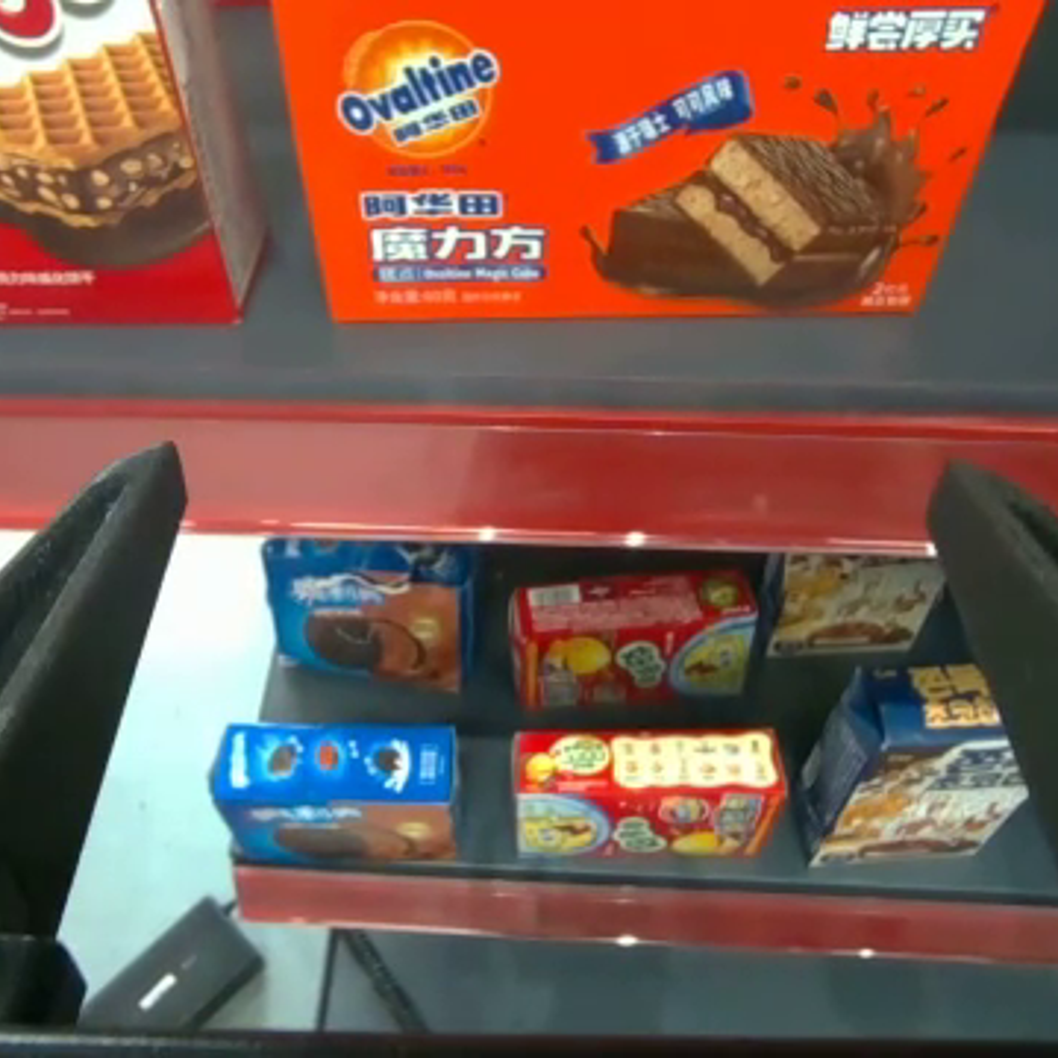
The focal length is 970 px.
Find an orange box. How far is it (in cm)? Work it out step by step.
Position in the image: (633, 157)
Edge pixels: (304, 160), (977, 160)
Size in pixels = 977 - 304 = 673 px
Actual size ≈ 16.8 cm
Depth = focal length · actual size / size in pixels = 970 · 16.8 / 673 = 24.2 cm
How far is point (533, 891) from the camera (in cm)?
57.0
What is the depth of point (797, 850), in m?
0.56
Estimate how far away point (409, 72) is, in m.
0.22
